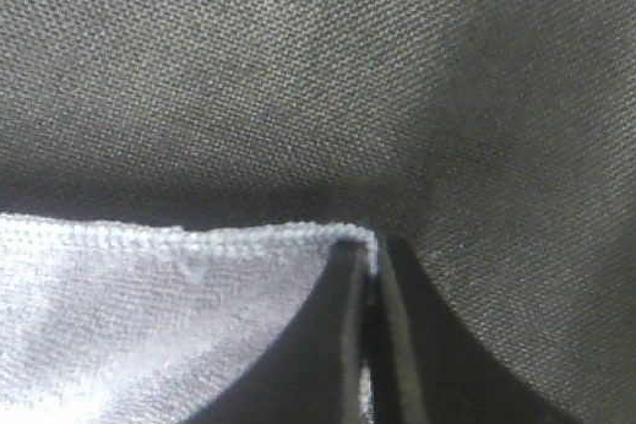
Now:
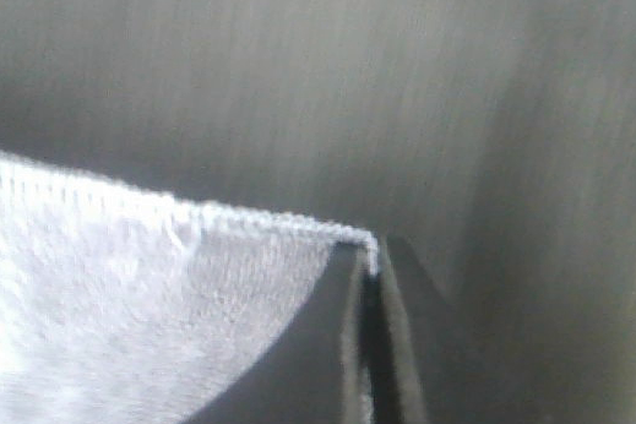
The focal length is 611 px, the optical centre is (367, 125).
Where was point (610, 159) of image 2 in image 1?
out of view
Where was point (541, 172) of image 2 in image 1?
out of view
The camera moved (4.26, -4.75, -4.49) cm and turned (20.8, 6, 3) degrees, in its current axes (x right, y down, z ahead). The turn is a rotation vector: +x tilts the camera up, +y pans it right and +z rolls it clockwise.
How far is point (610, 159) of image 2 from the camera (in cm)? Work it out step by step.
In image 1: out of view, so can't triangulate
Depth by eye ~ 26.9 cm
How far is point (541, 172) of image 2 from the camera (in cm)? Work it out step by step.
In image 1: out of view, so can't triangulate
Depth by eye ~ 26.0 cm
